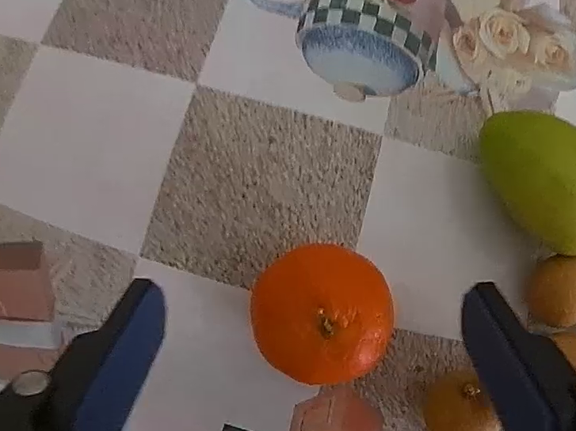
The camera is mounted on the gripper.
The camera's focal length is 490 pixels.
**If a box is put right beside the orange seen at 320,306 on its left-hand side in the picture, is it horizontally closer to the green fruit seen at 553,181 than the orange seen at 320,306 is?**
no

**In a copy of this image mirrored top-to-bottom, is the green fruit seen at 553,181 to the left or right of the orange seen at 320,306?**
right

